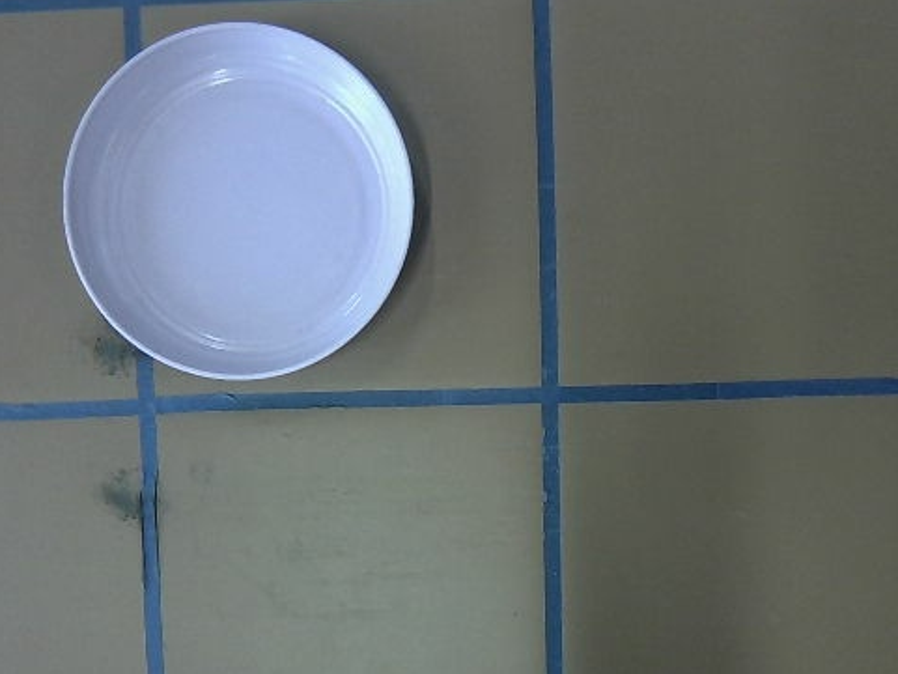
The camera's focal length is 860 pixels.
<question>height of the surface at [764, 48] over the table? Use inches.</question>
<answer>0.0</answer>
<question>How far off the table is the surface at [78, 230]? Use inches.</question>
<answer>0.9</answer>
